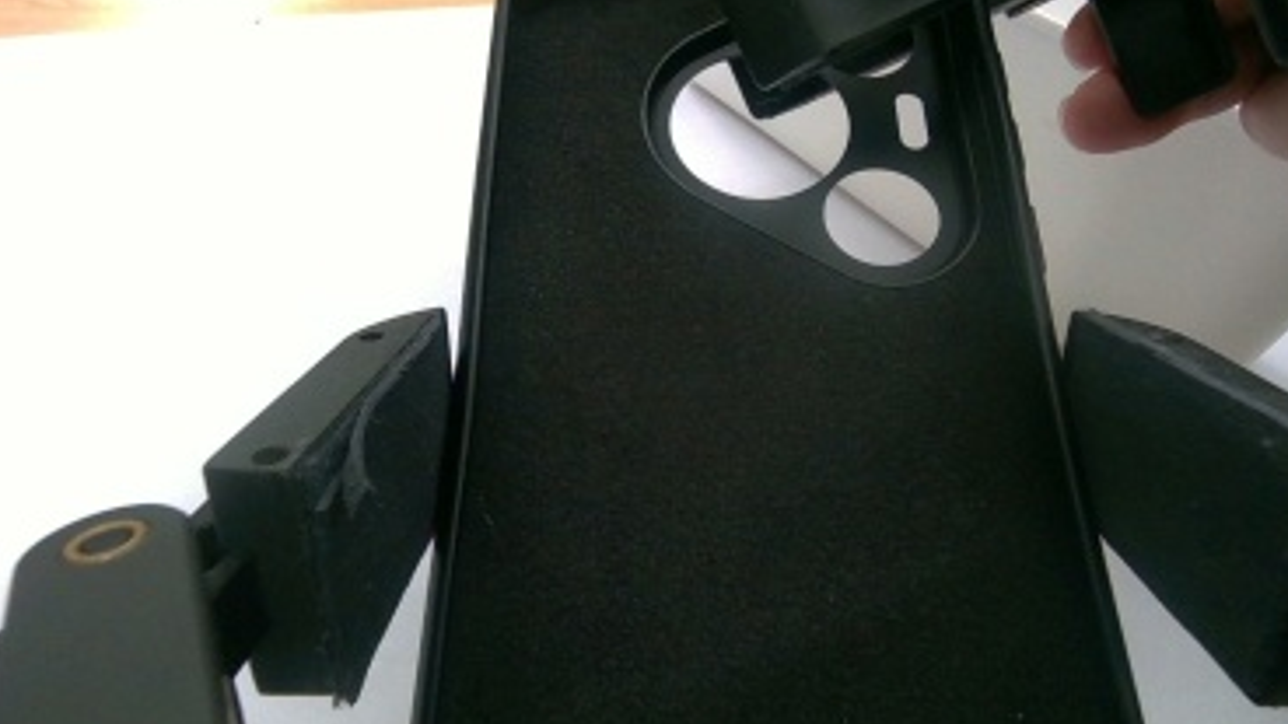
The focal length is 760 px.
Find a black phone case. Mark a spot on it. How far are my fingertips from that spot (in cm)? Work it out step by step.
Where the fingertips would meet: pixel (743, 356), depth: about 11.2 cm
Black phone case: pixel (771, 564), depth: about 8.1 cm
Ahead = object depth - fingertip depth = 8.1 - 11.2 = -3.1 cm
Right of the fingertips: about 0.0 cm
Down from the fingertips: about 2.2 cm
Straight-line distance = sqrt(ahead^2 + right^2 + down^2) = sqrt((-3.1)^2 + 0.0^2 + 2.2^2) = 3.8 cm
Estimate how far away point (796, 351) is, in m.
0.093
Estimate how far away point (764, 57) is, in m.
0.110
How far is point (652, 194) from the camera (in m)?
0.103
